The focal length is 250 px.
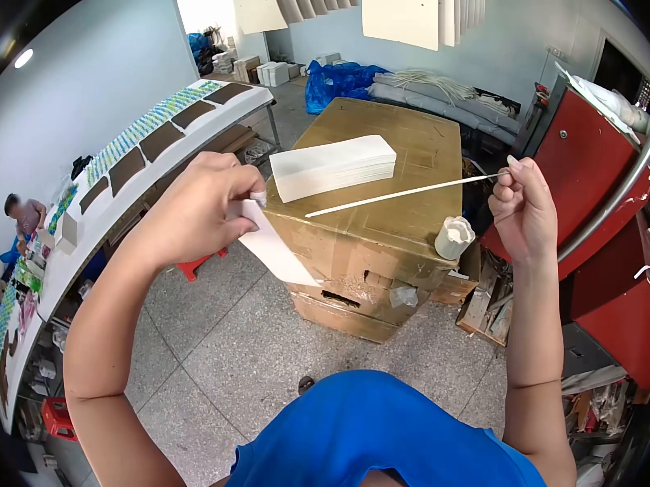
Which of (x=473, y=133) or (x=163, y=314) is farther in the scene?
(x=473, y=133)

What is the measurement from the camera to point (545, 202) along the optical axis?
18.6 cm

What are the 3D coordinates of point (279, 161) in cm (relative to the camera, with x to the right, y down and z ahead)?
(-10.4, -18.5, 53.9)

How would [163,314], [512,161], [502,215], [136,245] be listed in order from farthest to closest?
[163,314]
[502,215]
[512,161]
[136,245]

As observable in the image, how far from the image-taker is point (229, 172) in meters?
0.21

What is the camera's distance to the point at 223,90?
1572 millimetres

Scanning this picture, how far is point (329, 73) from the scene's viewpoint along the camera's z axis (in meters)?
2.51

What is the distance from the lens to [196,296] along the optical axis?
4.923ft

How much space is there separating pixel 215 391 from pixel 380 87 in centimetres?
305.3

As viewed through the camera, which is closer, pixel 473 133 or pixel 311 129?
pixel 311 129

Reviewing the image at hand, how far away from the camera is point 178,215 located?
0.604 feet

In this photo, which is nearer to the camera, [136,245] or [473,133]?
[136,245]

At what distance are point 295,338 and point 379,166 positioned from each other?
108.8 cm

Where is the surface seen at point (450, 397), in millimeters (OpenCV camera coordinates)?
(689, 848, 1044)

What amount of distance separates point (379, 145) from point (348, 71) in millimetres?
2786

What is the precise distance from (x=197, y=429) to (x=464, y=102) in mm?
3393

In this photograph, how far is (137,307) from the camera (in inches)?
7.29

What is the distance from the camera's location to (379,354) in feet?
4.13

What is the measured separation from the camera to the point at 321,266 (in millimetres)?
699

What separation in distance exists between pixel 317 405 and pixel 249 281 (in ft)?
4.26

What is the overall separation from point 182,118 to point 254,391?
1.85 meters

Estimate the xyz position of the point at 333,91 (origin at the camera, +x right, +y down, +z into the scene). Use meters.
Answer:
(0.085, -1.684, 2.384)

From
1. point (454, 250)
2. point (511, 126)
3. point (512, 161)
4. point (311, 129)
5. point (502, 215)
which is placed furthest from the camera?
point (511, 126)
